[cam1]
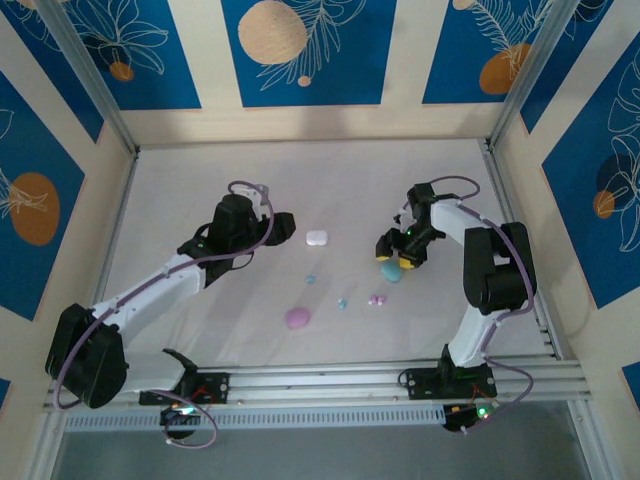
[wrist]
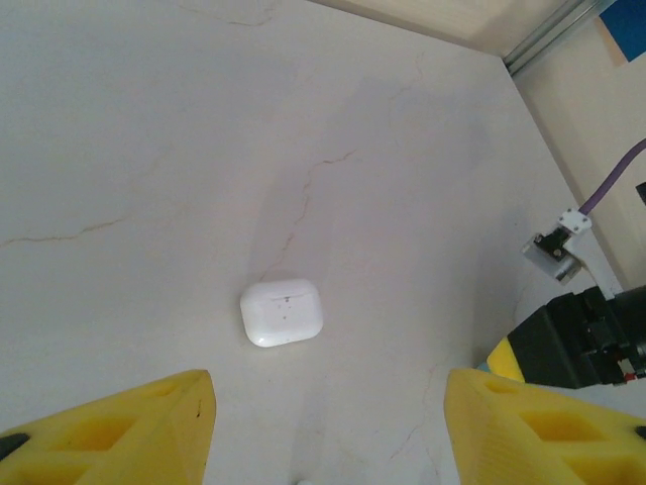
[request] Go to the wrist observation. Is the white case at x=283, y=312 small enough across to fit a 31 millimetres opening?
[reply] no
